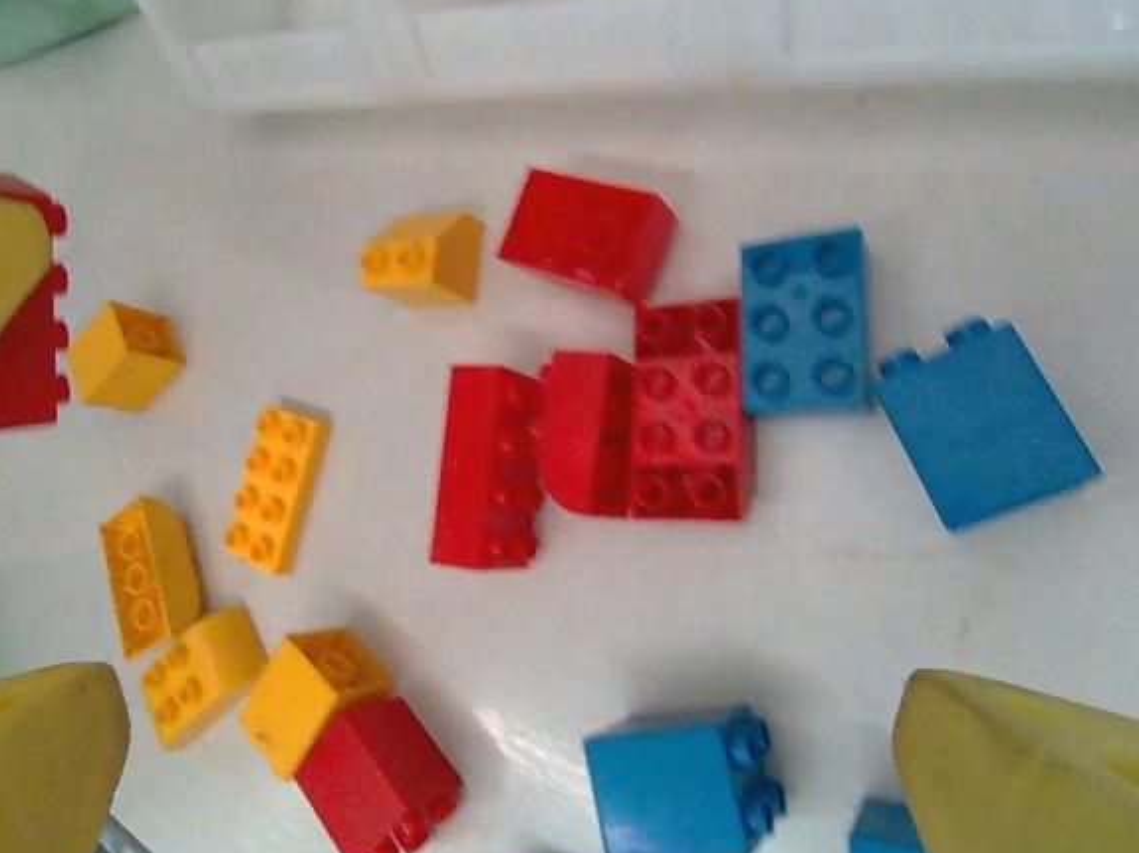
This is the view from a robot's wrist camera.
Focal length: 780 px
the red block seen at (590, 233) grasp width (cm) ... 3
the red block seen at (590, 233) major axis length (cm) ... 5
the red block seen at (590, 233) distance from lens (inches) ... 9
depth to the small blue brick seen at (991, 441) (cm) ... 17
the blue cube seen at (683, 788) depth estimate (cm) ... 19
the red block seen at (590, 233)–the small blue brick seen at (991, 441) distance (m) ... 0.12
